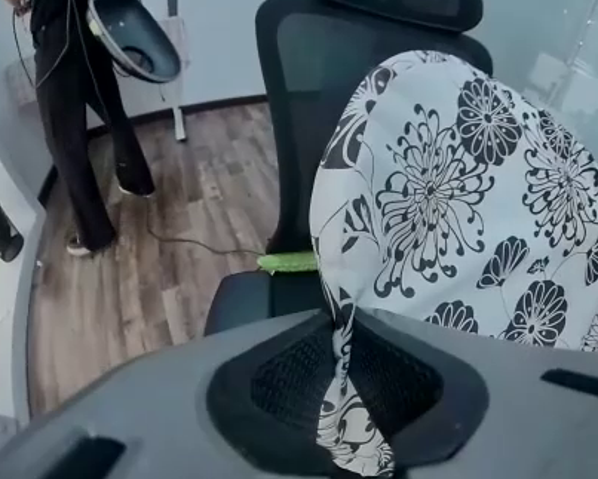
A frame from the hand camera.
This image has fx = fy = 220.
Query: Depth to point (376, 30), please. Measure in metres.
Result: 0.282 m
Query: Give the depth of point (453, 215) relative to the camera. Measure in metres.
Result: 0.140 m
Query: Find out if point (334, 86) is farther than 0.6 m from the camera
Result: no
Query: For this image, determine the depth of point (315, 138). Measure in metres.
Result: 0.381 m
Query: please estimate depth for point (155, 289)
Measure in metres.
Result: 0.935 m
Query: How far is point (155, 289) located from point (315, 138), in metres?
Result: 0.954 m
